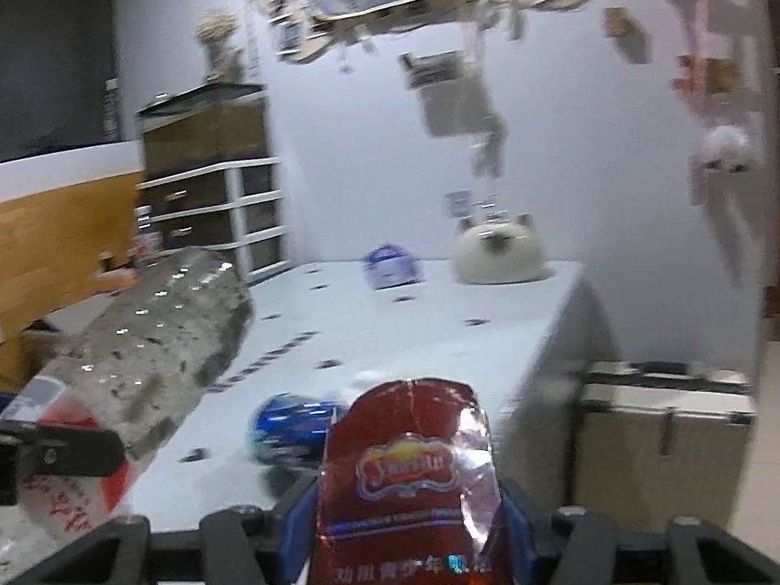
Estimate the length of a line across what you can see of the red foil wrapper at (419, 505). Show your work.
Real span ≈ 4.4 cm
Endpoints: (317, 505), (501, 505)
Span in pixels = 501 − 317 = 184 px
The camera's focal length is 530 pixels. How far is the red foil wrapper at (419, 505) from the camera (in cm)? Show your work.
Distance from the camera = focal length × real span ÷ span in pixels = 530 × 4.4 ÷ 184 = 12.7 cm
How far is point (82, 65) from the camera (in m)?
1.25
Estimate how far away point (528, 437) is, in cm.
59.0
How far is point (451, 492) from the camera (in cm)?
11.9
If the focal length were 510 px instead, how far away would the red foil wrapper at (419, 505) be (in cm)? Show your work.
Distance from the camera = focal length × real span ÷ span in pixels = 510 × 4.4 ÷ 184 = 12.2 cm
